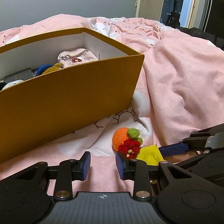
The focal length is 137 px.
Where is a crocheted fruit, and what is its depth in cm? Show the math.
Location: (124, 139)
Edges: (112, 137), (140, 146)
Size in the image = √((140 - 112)² + (146 - 137)²) = 29 px
True size ≈ 4.4 cm
Distance from the camera = focal length × true size / size in the image = 137 × 4.4 / 29 = 20.8 cm
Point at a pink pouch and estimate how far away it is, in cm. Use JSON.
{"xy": [75, 56], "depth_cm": 28.7}
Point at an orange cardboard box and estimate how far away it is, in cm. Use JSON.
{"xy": [59, 102], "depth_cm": 16.5}
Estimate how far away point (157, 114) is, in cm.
22.9
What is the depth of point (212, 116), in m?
0.179
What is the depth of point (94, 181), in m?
0.178
